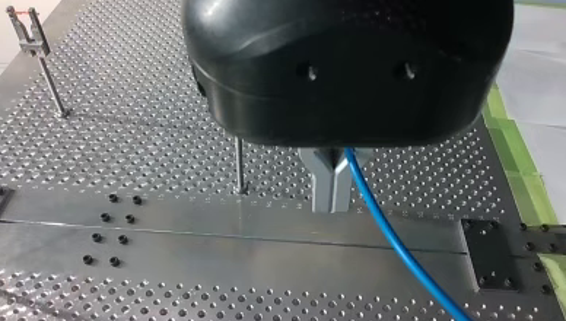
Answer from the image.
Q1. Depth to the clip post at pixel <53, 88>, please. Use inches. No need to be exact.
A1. ~26 inches

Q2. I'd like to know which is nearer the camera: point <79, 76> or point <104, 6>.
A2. point <79, 76>

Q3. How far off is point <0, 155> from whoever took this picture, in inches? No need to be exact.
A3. ~24 inches

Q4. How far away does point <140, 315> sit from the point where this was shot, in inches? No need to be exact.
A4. ~18 inches

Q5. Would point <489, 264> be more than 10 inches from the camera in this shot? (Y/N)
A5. Y

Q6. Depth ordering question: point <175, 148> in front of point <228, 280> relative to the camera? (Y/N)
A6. N

